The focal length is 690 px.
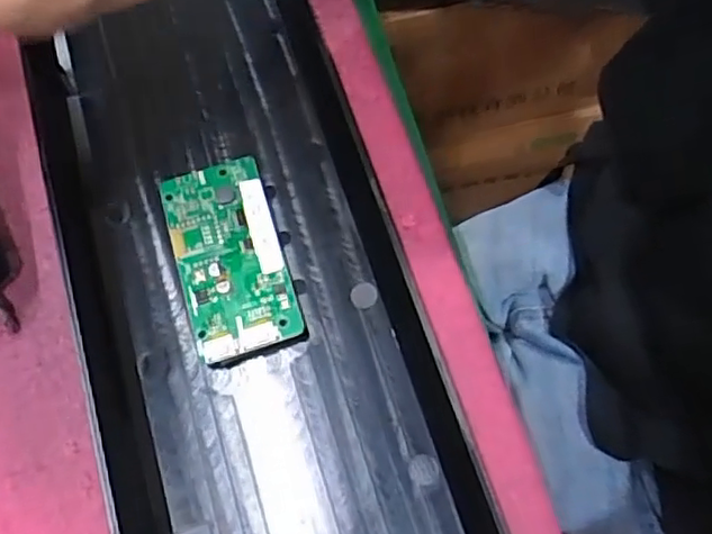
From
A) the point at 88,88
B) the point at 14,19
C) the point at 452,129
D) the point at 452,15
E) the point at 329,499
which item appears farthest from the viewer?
the point at 452,129

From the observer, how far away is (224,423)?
0.306 metres

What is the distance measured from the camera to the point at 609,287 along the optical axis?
17.98 inches

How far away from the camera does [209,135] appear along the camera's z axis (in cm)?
35.6

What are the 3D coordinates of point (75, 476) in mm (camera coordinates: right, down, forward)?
(-122, 91, 305)

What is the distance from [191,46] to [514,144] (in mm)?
662

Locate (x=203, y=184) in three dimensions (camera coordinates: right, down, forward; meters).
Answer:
(-0.074, -0.040, 0.337)

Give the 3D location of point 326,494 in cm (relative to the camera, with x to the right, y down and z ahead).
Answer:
(-1.2, 9.6, 29.4)

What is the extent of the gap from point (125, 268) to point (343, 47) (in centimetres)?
16.3

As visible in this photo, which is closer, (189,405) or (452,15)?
(189,405)

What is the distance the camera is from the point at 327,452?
0.300m

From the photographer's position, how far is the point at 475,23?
701 millimetres

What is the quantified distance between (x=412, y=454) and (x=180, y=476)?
0.327ft

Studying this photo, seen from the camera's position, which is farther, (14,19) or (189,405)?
(189,405)

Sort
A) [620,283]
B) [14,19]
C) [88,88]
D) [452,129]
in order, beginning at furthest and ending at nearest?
[452,129], [620,283], [88,88], [14,19]

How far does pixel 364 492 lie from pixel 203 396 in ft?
0.273

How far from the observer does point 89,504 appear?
30.1 cm

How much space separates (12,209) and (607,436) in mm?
368

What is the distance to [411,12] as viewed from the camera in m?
0.683

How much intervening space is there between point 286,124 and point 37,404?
0.177 meters

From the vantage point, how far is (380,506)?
11.52 inches

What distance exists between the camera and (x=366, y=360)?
31.4cm

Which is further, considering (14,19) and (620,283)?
(620,283)
